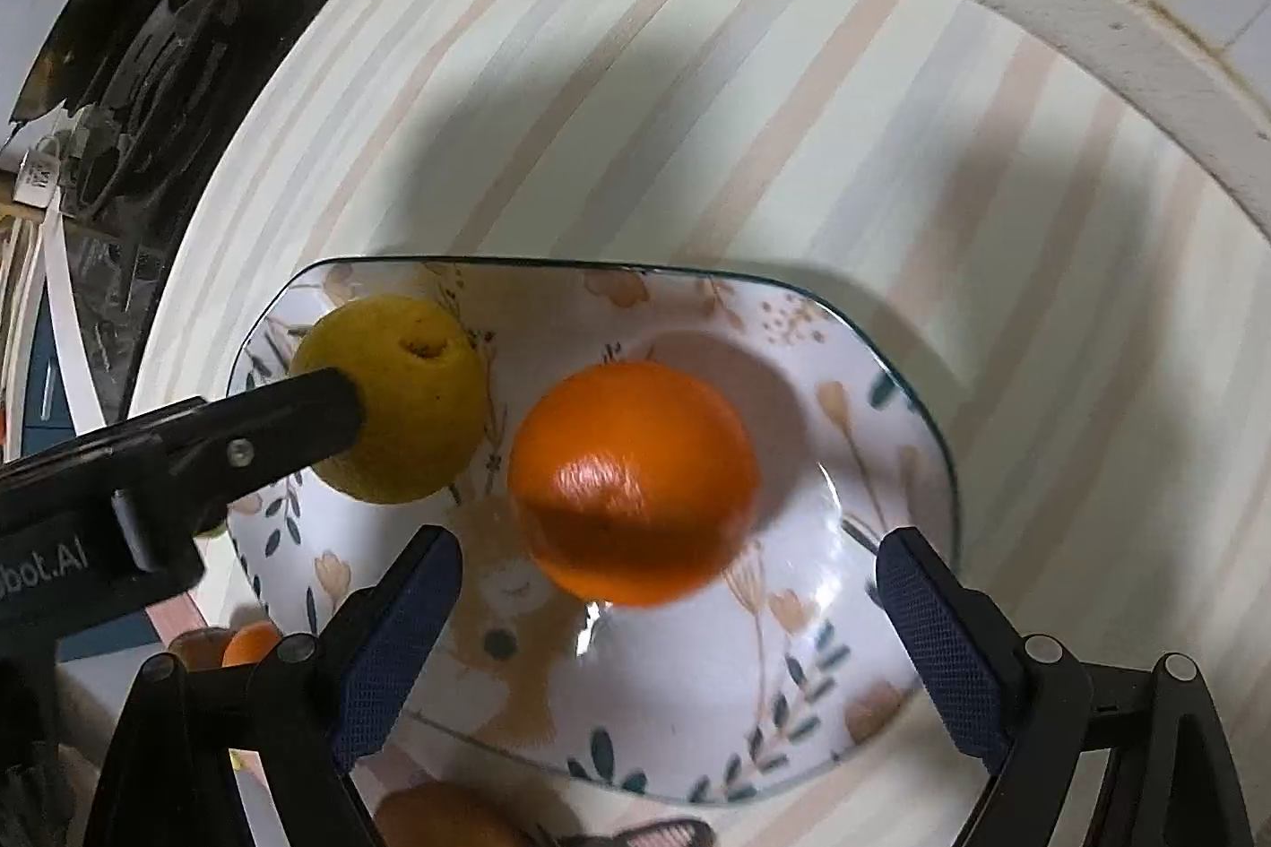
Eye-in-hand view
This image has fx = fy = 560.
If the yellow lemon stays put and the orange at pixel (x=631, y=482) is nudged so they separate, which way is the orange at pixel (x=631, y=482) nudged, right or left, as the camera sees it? right
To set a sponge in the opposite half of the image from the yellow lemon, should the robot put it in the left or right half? right
